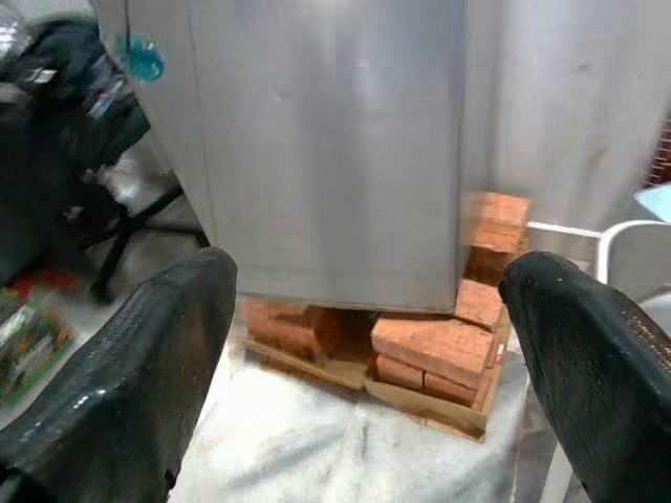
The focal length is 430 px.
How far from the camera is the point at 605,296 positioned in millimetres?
72

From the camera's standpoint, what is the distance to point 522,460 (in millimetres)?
720

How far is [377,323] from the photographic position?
30.48 inches

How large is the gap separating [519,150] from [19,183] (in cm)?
106.9

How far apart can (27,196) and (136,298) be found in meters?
1.066

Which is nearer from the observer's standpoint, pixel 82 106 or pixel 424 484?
pixel 424 484

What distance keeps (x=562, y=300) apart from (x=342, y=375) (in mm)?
854

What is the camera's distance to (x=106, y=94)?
105.9cm

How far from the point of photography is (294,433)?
0.837m

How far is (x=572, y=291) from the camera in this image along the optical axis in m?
0.075

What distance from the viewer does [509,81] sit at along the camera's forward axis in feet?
2.709

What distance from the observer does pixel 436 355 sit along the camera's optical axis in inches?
27.58

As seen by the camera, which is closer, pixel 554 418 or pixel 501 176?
pixel 554 418

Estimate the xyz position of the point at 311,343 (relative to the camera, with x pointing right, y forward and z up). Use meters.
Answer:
(-0.047, 0.880, -0.198)

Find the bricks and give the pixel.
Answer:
(435,350)

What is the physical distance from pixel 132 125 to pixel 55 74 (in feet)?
0.601

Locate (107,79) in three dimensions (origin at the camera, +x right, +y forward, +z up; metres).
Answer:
(-0.595, 1.100, 0.444)

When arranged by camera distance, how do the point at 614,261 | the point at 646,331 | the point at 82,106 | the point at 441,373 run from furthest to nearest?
the point at 82,106, the point at 441,373, the point at 614,261, the point at 646,331
